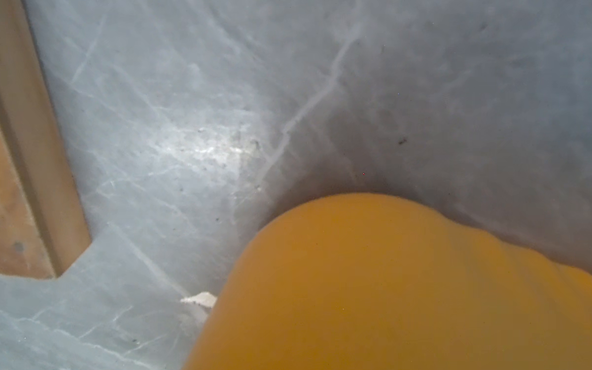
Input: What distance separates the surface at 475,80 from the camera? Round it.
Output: 0.07 m
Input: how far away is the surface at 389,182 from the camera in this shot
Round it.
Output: 0.09 m
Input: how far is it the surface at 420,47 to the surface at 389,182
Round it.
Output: 0.04 m
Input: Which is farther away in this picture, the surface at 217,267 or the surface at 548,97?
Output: the surface at 217,267
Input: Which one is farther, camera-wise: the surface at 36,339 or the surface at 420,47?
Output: the surface at 36,339
